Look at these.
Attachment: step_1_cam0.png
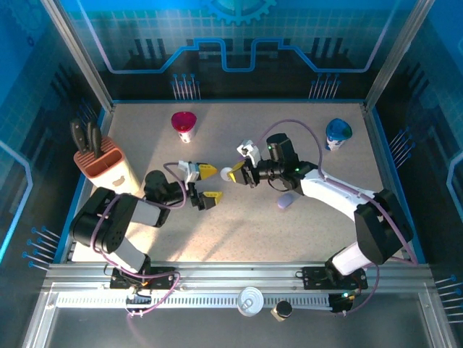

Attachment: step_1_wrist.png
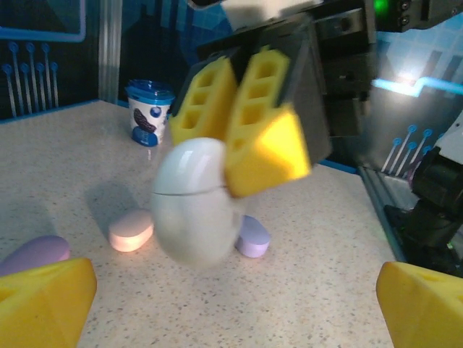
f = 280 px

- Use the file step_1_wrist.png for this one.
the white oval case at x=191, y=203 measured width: 29 mm.
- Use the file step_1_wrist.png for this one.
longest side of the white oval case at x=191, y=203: 44 mm.
